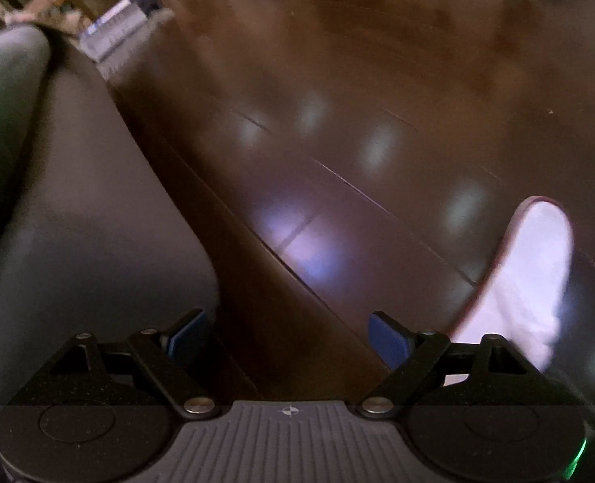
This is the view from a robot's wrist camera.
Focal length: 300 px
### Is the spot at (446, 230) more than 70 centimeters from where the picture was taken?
No

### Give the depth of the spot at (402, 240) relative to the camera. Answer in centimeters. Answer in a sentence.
I'd estimate 31.5 centimeters.

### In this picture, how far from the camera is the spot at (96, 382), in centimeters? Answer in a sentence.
The depth is 6.0 centimeters.

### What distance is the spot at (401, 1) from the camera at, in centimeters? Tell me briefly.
Around 44.3 centimeters.

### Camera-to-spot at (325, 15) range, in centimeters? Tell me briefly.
Looks like 48.3 centimeters.

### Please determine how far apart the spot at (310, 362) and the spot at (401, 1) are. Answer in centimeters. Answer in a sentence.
I get 67.4 centimeters.

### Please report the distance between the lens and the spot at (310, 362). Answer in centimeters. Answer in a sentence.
The spot at (310, 362) sits about 30.3 centimeters away.

